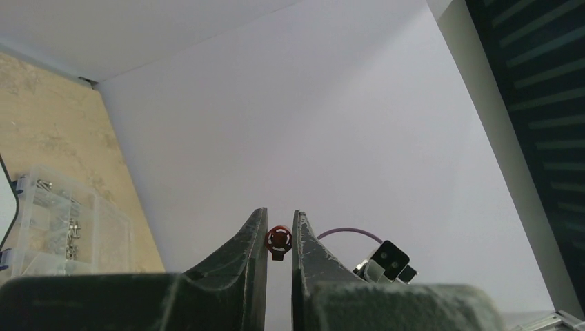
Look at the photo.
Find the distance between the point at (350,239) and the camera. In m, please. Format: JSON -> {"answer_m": 0.785}
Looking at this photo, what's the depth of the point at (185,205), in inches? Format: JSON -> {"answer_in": 31.9}
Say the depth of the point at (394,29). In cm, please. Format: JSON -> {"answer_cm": 78.7}
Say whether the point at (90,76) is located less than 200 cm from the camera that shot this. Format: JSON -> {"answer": true}
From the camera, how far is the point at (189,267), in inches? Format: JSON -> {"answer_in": 31.8}
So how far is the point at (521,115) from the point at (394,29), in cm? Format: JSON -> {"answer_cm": 174.9}
